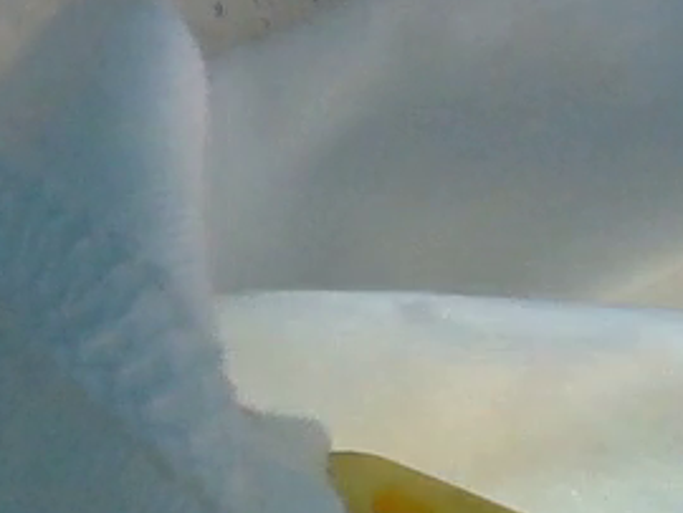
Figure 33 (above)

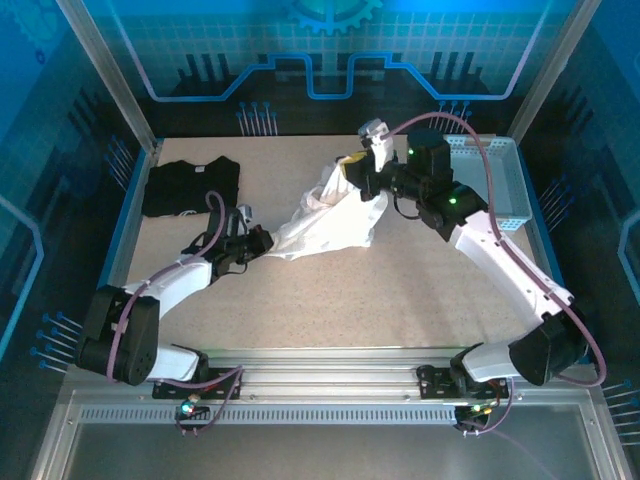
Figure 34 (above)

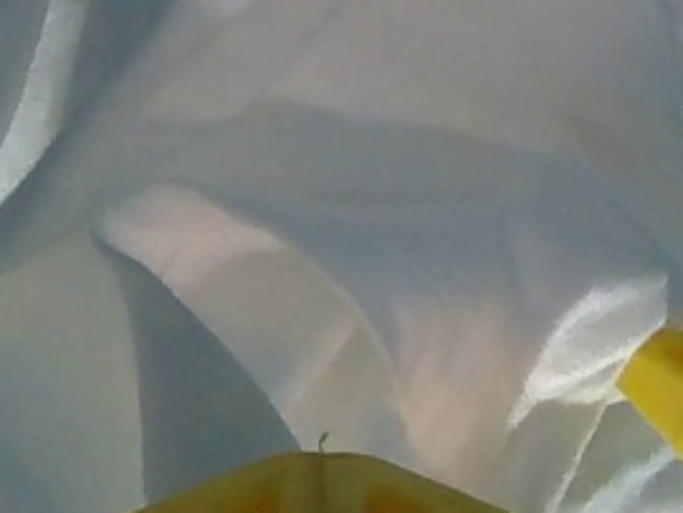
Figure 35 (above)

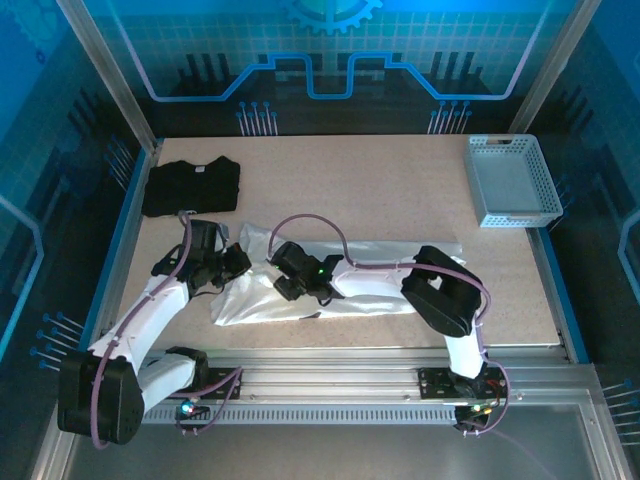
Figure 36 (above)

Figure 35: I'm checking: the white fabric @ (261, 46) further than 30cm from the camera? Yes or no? No
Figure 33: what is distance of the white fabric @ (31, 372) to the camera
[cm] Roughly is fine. 6cm
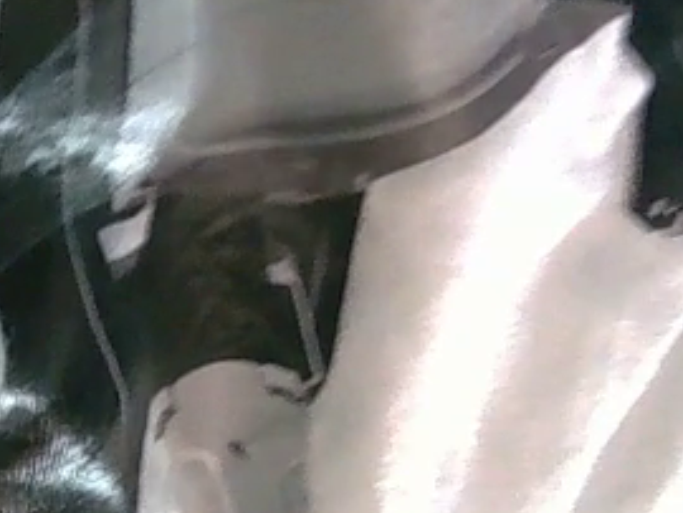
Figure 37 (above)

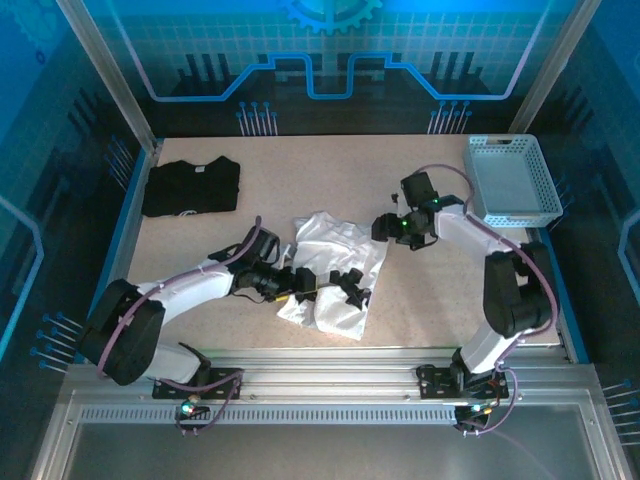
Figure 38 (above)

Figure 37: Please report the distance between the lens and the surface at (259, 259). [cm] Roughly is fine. 13cm
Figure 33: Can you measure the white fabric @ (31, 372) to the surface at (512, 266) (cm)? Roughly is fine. 15cm
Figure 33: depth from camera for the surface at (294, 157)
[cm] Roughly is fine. 19cm
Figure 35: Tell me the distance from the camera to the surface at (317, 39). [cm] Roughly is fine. 15cm
